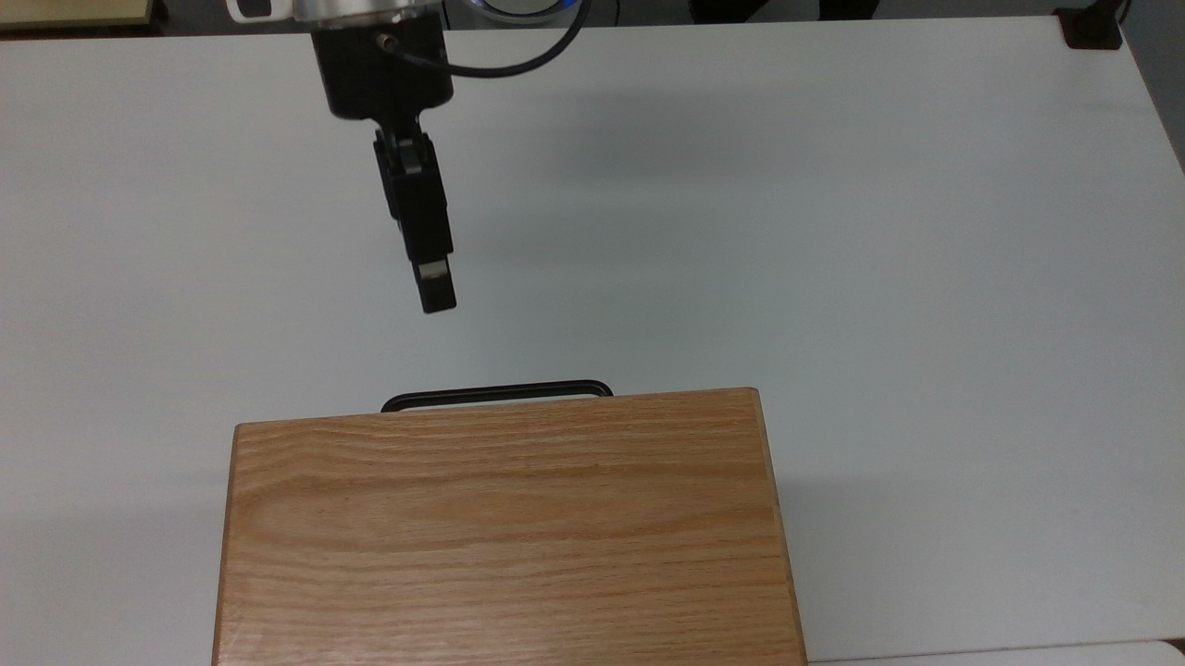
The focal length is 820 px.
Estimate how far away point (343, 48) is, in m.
0.46
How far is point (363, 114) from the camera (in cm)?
47.3
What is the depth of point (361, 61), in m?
0.46
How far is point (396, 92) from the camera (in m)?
0.47
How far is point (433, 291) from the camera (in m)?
0.52
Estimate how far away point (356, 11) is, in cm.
44.1
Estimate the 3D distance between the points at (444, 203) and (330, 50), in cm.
10.6
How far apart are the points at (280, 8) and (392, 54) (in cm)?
7.0
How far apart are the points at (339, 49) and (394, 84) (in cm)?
3.4
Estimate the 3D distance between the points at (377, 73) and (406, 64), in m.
0.02
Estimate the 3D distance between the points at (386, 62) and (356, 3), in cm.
3.4
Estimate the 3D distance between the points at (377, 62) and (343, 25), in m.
0.03
